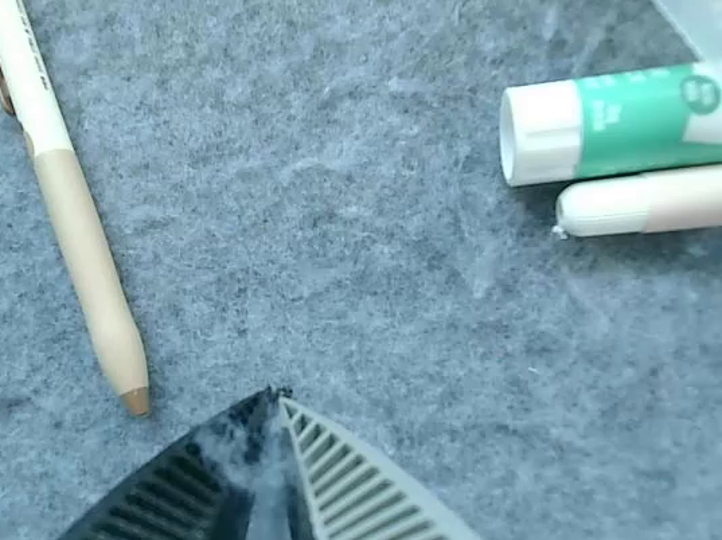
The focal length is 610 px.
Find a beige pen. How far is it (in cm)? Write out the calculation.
Position in the image: (65, 211)
Opposite edges: (46, 205), (89, 190)
Size in the image = √((89 − 46)² + (205 − 190)²) = 46 px
Real size ≈ 1.1 cm
Distance = focal length × real size ÷ size in the image = 610 × 1.1 ÷ 46 = 14.6 cm
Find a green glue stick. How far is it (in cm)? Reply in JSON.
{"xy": [608, 121], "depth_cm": 11.9}
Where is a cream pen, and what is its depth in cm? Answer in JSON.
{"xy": [642, 206], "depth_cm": 12.0}
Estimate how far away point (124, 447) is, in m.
0.142
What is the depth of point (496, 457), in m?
0.123
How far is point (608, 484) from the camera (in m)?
0.118
